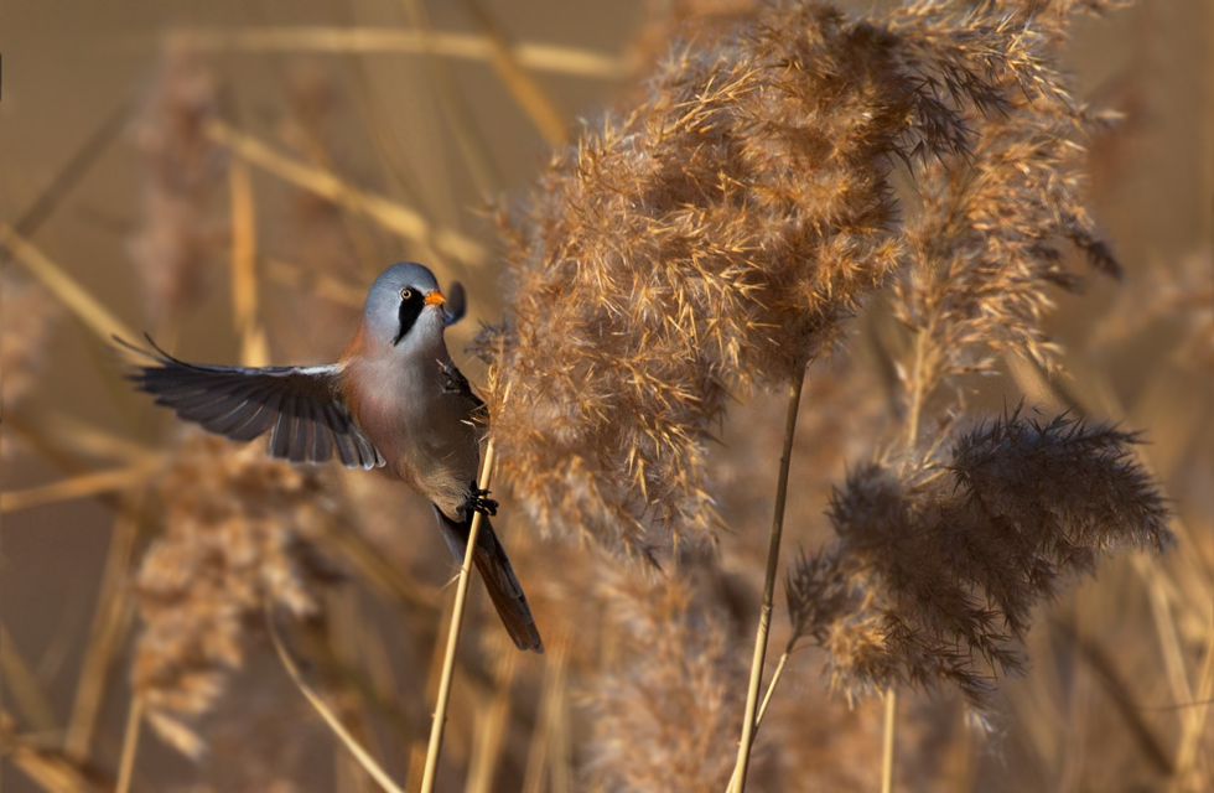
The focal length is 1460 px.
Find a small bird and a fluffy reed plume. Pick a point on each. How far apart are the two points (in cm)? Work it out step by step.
Small bird: pixel (371, 415), depth ≈ 33.1 cm
Fluffy reed plume: pixel (965, 554), depth ≈ 32.2 cm
Difference in the image plane ≈ 13.6 cm
Depth difference = 33.1 − 32.2 = 0.9 cm
Total distance = √(difference in the image plane² + depth difference²) = √(13.6² + 0.9²) = 13.6 cm
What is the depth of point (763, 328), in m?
0.320
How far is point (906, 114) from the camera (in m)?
0.305
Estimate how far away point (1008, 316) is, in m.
0.353
